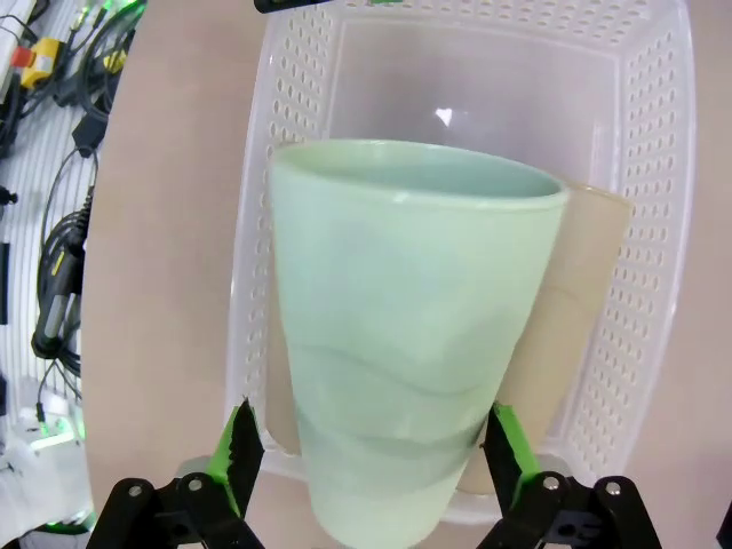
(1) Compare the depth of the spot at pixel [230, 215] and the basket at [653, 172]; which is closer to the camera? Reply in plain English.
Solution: Between the basket at [653, 172] and the spot at pixel [230, 215], the nearer to the camera turns out to be the basket at [653, 172].
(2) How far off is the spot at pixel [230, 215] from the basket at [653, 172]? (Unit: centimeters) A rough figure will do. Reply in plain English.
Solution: The vector from the basket at [653, 172] to the spot at pixel [230, 215] has a length of 28 centimeters.
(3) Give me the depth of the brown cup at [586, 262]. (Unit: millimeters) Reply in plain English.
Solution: The distance from the camera to the brown cup at [586, 262] is 145 millimeters.
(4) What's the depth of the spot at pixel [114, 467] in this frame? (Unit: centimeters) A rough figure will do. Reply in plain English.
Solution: The distance from the camera to the spot at pixel [114, 467] is 32 centimeters.
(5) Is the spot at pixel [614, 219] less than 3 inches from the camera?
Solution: No.
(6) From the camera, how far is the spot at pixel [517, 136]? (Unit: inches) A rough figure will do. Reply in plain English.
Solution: The camera is separated from the spot at pixel [517, 136] by 10 inches.
